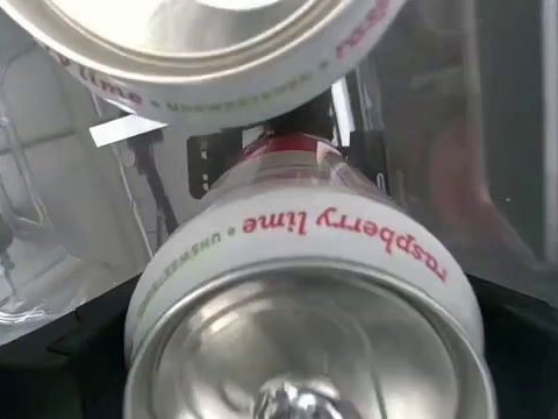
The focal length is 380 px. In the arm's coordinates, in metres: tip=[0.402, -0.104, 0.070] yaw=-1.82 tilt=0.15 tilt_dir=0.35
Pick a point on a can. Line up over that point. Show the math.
Can: pixel (305, 309)
Spot straight below the gripper: (293, 216)
Gap right in the picture ≈ 0.001 m
Gap up in the picture ≈ 0.015 m, after correcting for the viewing angle (in raw pixels, the point is below the landing spot)
Picture right, in the arm's axes = (cos(yaw), sin(yaw)) = (cos(-1.82), sin(-1.82)) = (-0.247, -0.969)
Picture up, in the arm's axes = (-sin(yaw), cos(yaw)) = (0.969, -0.247)
Move = gap right · picture right + gap up · picture up = 0.001 · (-0.247, -0.969) + 0.015 · (0.969, -0.247) = (0.014, -0.005) m
Goal = tip + move = (0.402, -0.104) + (0.014, -0.005) = (0.416, -0.109) m
Distance to move = √(0.014² + (-0.005)²) = 0.015 m
Lined up to begin with (within 0.02 m)? 0.015 < 0.02, so yes
